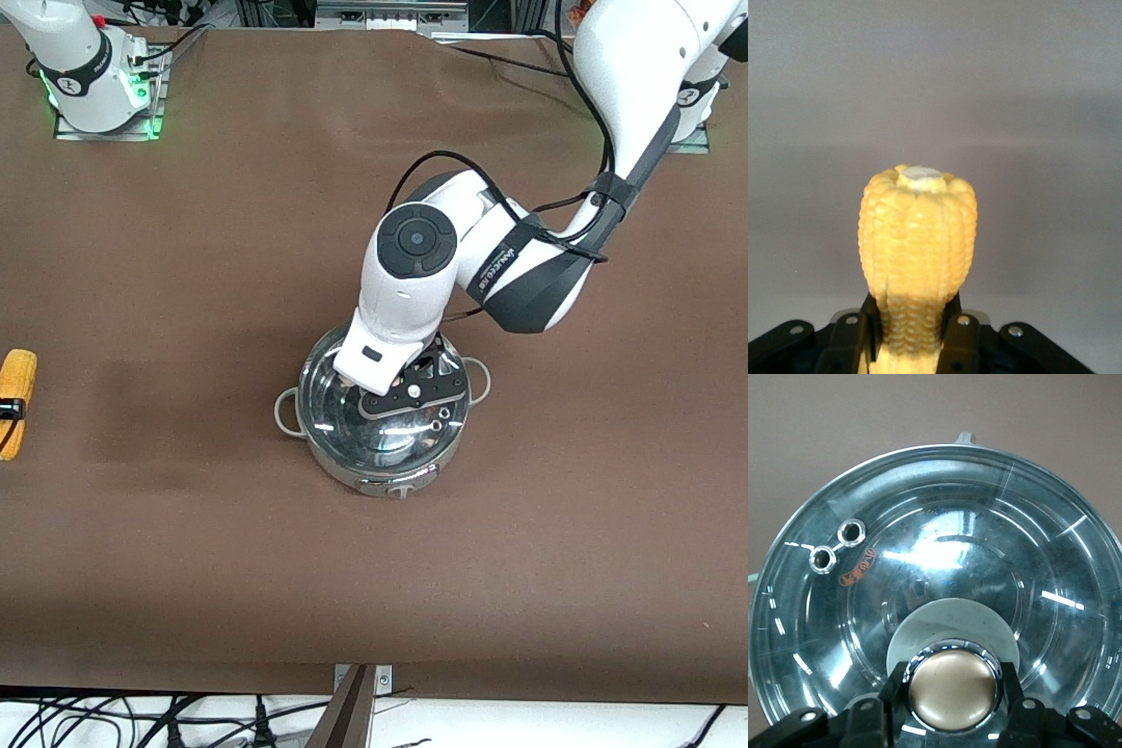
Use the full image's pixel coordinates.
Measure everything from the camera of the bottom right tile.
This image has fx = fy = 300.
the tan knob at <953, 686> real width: 1.5 inches
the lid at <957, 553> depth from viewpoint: 8.5 inches
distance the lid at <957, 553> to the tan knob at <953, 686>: 4.1 inches
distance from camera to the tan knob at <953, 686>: 5.2 inches
